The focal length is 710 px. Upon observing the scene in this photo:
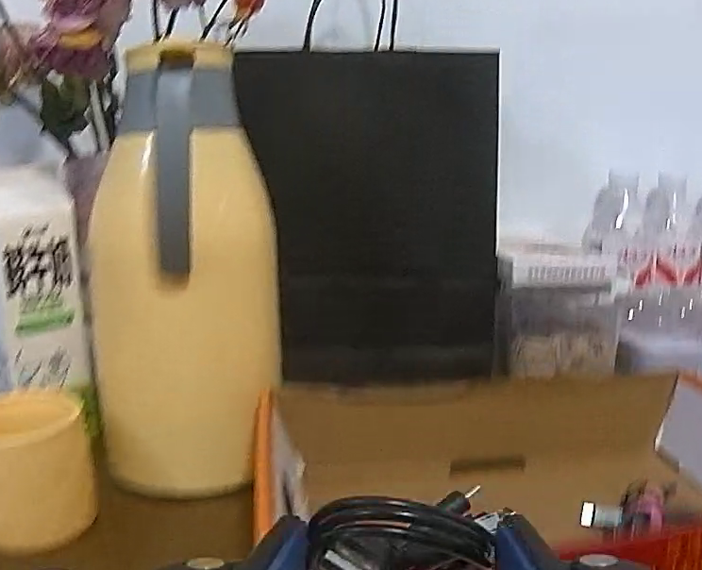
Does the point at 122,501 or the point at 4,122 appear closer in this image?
the point at 122,501

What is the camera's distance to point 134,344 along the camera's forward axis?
0.453m

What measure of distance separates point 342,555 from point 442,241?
1.561 feet

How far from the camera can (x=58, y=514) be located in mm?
398

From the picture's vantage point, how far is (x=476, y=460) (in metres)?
0.505

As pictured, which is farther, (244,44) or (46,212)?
(244,44)

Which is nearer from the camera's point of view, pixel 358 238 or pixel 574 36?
pixel 358 238

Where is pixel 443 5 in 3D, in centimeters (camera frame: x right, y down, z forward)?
(9.0, -28.6, 67.4)

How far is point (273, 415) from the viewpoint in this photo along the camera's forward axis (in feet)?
1.487

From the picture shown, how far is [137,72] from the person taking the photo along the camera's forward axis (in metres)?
0.452

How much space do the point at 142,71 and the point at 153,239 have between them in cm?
11.8

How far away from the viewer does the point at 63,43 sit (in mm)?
461

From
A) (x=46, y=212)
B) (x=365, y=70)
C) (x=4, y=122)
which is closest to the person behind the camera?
(x=46, y=212)

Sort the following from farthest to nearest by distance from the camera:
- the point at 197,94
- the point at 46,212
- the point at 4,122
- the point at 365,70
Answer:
1. the point at 4,122
2. the point at 365,70
3. the point at 46,212
4. the point at 197,94

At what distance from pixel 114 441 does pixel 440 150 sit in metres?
0.349

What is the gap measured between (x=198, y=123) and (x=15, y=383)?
10.22 inches

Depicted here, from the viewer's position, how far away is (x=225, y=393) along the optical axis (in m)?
0.465

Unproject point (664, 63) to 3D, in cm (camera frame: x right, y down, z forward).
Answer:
(33.9, -25.2, 69.6)

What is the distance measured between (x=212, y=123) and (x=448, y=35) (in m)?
0.322

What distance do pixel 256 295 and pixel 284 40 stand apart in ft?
1.035

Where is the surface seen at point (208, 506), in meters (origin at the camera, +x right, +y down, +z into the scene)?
(-0.099, 0.148, 0.456)

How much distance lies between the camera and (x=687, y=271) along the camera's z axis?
68.7cm

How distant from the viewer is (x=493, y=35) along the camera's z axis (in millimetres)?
683
